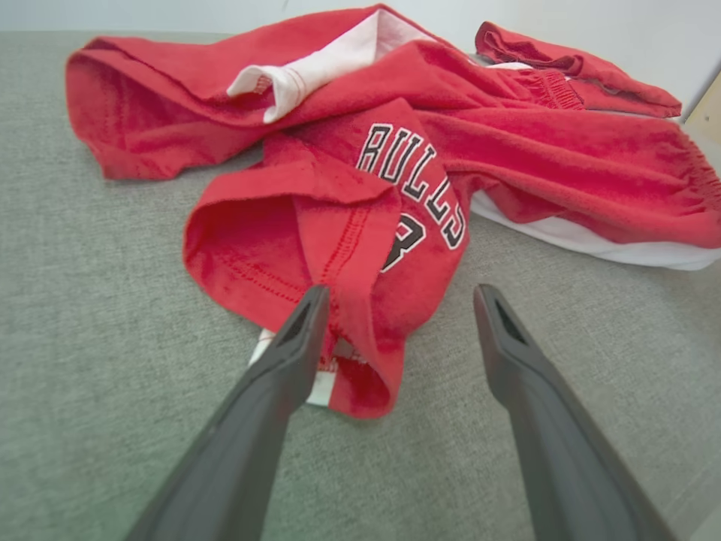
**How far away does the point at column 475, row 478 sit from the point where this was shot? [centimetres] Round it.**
11 cm.

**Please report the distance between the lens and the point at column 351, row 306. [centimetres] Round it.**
11 cm.

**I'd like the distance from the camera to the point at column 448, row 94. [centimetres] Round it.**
17 cm.

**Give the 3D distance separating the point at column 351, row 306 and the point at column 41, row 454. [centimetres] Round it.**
9 cm.

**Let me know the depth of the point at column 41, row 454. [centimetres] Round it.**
10 cm.

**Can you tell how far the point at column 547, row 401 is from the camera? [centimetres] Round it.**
7 cm.

